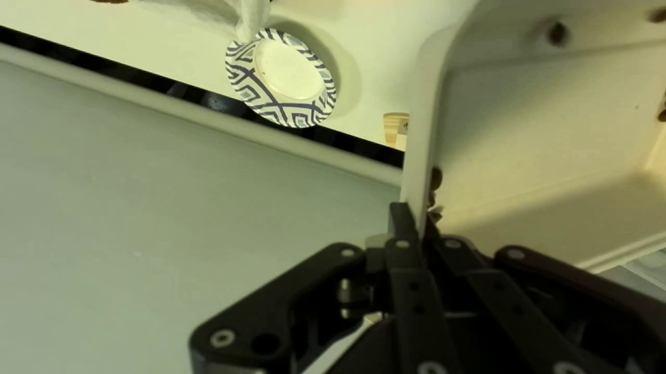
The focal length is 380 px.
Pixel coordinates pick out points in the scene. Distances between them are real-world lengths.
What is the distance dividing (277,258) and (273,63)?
27.2 cm

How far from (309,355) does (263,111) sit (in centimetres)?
48.6

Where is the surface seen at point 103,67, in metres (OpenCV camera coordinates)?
(-0.406, -0.213, 0.667)

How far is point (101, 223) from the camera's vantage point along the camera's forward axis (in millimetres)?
541

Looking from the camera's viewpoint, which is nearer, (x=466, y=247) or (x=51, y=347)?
(x=466, y=247)

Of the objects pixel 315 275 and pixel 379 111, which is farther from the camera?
pixel 379 111

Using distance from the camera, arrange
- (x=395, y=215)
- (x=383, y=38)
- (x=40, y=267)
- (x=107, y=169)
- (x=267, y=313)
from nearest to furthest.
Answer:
1. (x=267, y=313)
2. (x=395, y=215)
3. (x=383, y=38)
4. (x=40, y=267)
5. (x=107, y=169)

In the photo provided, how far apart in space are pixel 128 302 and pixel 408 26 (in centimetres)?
47.6

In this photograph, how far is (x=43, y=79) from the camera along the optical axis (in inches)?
26.71

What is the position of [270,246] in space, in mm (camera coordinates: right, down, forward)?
(-97, 86, 561)

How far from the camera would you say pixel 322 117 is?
52.4cm

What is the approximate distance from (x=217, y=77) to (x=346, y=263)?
20.59 inches

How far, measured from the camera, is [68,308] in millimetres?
472

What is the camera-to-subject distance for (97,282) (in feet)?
1.627

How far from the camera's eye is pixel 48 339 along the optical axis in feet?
1.476

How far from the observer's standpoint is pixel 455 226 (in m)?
0.205

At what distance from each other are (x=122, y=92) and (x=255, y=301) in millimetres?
702

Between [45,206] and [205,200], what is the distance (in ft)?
0.711

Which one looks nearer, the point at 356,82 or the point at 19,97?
the point at 356,82

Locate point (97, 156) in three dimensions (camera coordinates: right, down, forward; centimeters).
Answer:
(-37.7, -5.2, 60.3)

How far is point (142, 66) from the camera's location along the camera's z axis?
1.965 ft

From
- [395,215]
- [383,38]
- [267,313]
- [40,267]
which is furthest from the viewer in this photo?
[40,267]

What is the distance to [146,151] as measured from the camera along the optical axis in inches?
24.44
